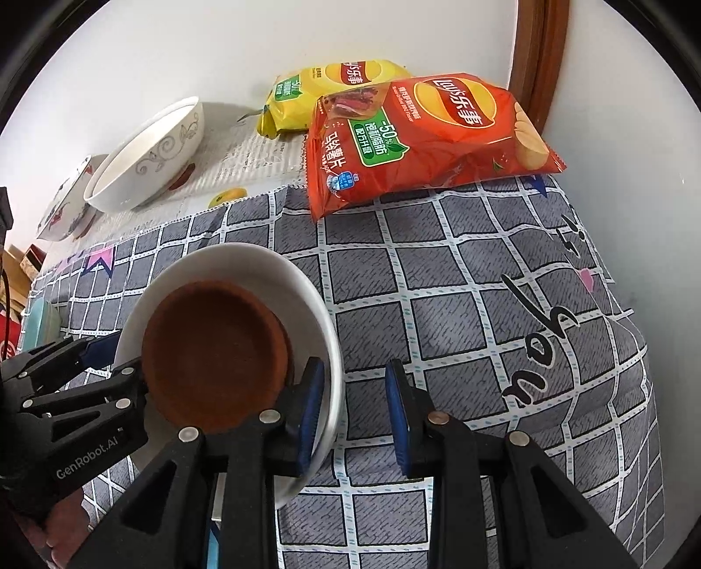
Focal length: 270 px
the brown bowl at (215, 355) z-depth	11.4 cm.
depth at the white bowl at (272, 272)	11.7 cm.
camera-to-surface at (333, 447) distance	11.7 cm.
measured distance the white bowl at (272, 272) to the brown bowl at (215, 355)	4.8 cm.
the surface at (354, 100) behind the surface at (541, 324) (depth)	2.5 cm.
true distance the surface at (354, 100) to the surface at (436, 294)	14.5 cm.
